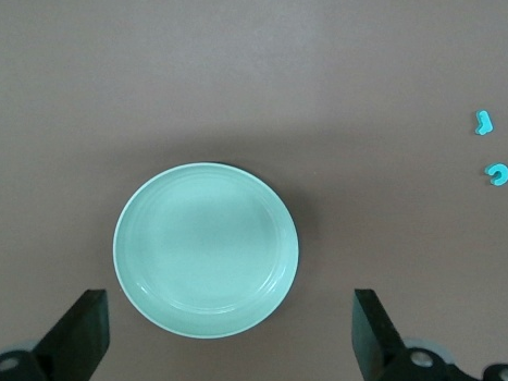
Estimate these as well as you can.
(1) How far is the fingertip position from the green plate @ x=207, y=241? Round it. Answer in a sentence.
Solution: The fingertips are 32 cm from the green plate @ x=207, y=241.
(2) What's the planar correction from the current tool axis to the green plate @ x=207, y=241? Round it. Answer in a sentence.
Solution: The in-plane displacement from the gripper axis to the green plate @ x=207, y=241 amounts to 5 cm to the left and 8 cm down.
